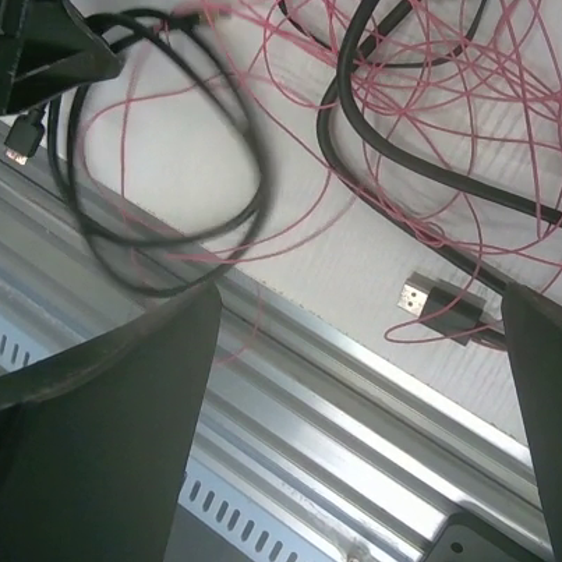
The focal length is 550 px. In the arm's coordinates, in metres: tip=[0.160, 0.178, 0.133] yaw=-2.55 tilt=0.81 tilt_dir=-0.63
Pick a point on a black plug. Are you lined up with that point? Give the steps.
Black plug: at (27, 133)
Spot straight below the gripper: (442, 244)
Offset right in the picture: about -0.221 m
Offset up in the picture: about 0.056 m
Picture right, in the arm's axes = (cos(yaw), sin(yaw)) = (cos(-2.55), sin(-2.55)) = (-0.830, -0.558)
Picture up, in the arm's axes = (-sin(yaw), cos(yaw)) = (0.558, -0.830)
Move = offset right * picture right + offset up * picture up = -0.221 * (-0.830, -0.558) + 0.056 * (0.558, -0.830) = (0.215, 0.077) m
Goal = tip + move = (0.160, 0.178) + (0.215, 0.077) = (0.375, 0.255) m
Distance to move = sqrt(0.215^2 + 0.077^2) = 0.228 m
Lined up (within 0.02 m)? 0.228 >= 0.02, so no
